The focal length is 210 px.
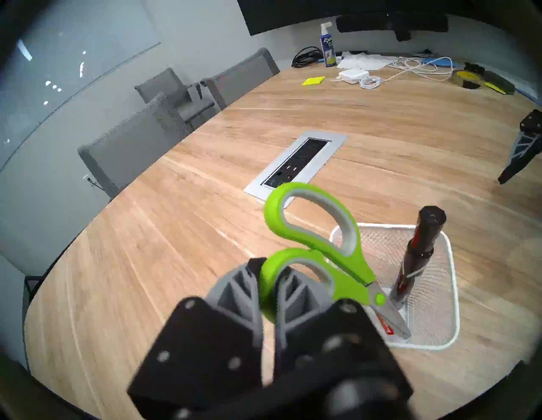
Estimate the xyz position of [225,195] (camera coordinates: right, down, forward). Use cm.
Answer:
(-9.8, -2.9, 45.3)

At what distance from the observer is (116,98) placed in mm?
1762

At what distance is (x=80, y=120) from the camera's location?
159.8 centimetres

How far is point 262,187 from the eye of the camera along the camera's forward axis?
0.432 m

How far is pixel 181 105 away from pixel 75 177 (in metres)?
1.320

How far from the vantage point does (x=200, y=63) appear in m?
1.747

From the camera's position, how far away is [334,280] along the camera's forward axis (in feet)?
0.382

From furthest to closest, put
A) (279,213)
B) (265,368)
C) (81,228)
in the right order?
(81,228) → (265,368) → (279,213)

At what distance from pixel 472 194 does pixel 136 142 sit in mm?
1080

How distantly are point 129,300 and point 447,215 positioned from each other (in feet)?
1.793

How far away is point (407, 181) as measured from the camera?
0.328m

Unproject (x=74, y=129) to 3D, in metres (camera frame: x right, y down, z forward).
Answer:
(-1.847, -0.751, 1.587)

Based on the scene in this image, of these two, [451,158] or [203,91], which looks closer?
[451,158]

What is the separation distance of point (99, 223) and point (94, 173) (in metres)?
0.346

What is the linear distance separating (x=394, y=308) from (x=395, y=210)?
0.192 meters

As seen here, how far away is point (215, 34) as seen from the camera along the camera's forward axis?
4.557 ft

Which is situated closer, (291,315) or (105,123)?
(291,315)

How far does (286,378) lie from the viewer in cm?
4.7

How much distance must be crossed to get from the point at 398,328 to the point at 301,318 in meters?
0.138

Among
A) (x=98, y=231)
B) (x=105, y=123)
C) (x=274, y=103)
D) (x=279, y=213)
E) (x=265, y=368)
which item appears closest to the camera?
(x=279, y=213)

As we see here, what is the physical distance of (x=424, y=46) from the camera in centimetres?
70.2

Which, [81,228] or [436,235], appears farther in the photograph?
[81,228]

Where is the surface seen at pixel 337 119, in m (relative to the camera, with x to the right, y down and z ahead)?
(0.178, -0.236, 0.527)
